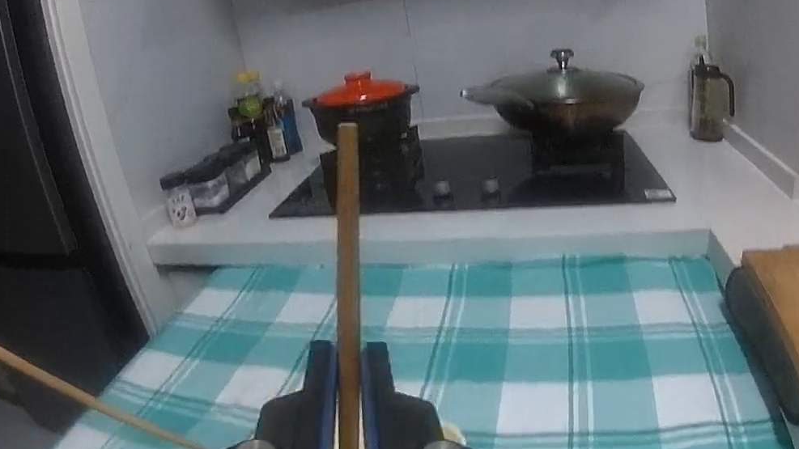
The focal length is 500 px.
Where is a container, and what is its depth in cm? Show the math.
Pixel: (180, 209)
Edges: (171, 172), (185, 226)
Span in pixels = sqrt((185 - 171)^2 + (226 - 172)^2) = 56 px
Physical span: about 11.5 cm
Depth = focal length * physical span / span in pixels = 500 * 11.5 / 56 = 102.7 cm
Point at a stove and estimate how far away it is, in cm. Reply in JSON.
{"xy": [603, 176], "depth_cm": 83.5}
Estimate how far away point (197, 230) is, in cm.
97.2
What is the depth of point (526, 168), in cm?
94.3
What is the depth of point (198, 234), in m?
0.951
